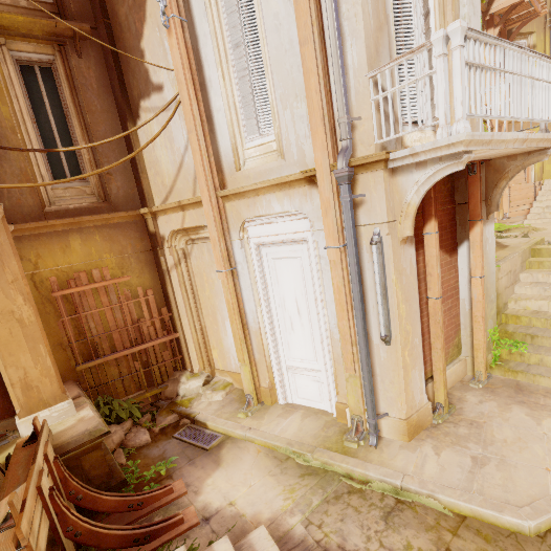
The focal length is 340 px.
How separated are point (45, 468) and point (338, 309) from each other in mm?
4518

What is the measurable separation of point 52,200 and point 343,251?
6258 millimetres

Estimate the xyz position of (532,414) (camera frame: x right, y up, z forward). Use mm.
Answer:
(4433, -2394, 5391)

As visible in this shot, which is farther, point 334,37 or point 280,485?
point 280,485

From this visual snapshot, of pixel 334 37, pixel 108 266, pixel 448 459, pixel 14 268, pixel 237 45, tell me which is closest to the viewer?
pixel 334 37

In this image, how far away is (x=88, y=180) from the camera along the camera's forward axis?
25.8 feet

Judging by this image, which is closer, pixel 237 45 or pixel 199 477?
pixel 199 477

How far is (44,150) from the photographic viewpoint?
621cm

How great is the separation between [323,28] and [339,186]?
218cm

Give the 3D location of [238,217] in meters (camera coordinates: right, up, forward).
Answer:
(-0.68, 1.09, 6.50)

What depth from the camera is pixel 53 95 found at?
25.1 feet

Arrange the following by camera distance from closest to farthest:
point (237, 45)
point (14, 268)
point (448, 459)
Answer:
point (448, 459)
point (14, 268)
point (237, 45)

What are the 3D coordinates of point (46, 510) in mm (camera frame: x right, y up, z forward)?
(-2590, -2685, 3854)

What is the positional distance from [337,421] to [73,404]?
4.65m

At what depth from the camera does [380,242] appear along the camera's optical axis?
478cm

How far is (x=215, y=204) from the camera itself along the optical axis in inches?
253

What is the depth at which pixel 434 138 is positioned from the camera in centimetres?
611

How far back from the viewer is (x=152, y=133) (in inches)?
301

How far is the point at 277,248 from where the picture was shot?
6357 millimetres

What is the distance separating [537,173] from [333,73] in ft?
57.4

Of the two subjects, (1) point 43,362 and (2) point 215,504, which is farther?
(1) point 43,362

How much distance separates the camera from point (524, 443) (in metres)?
4.82

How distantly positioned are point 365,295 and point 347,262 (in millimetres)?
602
